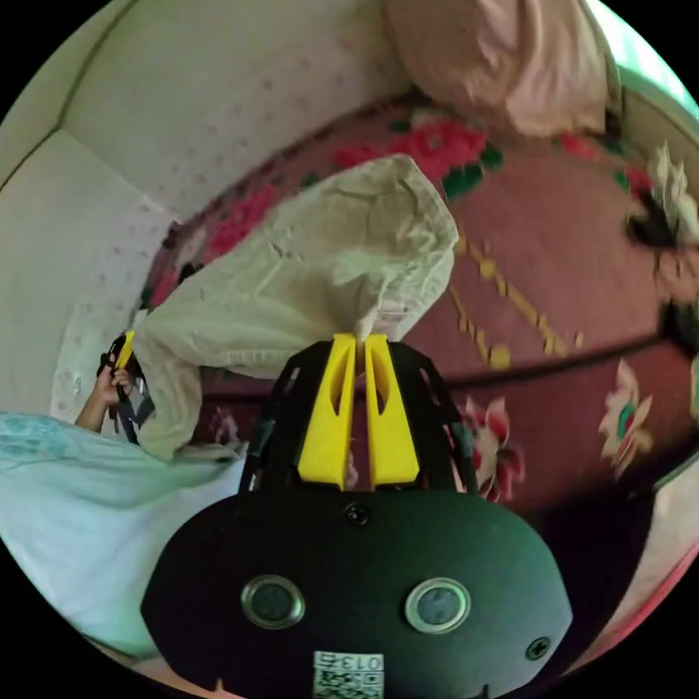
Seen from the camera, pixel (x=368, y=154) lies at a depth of 0.718 m.
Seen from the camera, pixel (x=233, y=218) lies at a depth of 1.098 m.
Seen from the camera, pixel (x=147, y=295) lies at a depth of 1.525 m.
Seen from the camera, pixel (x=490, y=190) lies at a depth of 0.415 m.
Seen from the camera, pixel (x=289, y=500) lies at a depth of 0.049 m.
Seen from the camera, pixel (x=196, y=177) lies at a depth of 1.333 m.
